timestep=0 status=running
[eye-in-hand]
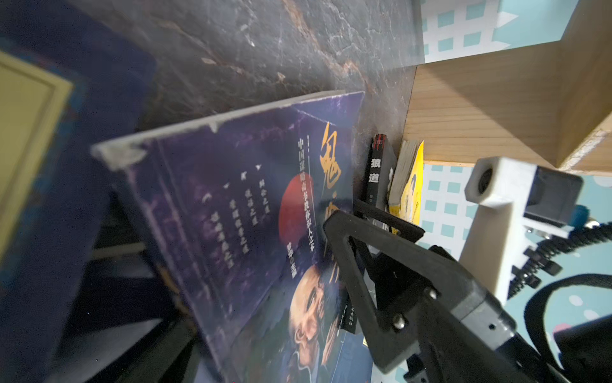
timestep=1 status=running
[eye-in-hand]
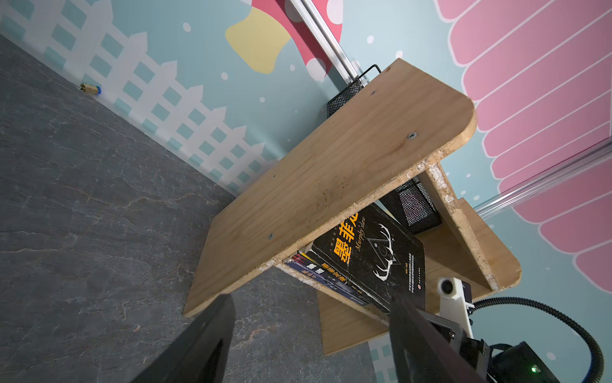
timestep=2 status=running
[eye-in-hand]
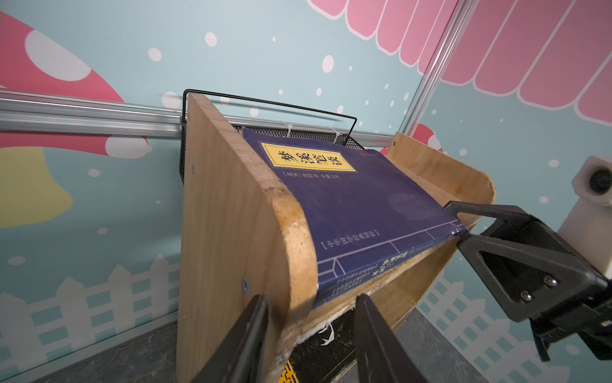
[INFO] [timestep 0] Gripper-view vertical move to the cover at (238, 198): up
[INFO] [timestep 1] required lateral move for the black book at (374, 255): right
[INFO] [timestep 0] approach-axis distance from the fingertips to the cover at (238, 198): 8mm
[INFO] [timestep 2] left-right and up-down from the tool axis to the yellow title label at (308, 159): 2mm right, then 18mm up
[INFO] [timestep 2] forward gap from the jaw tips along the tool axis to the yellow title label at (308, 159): 130mm
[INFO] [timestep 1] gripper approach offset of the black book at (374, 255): 187mm
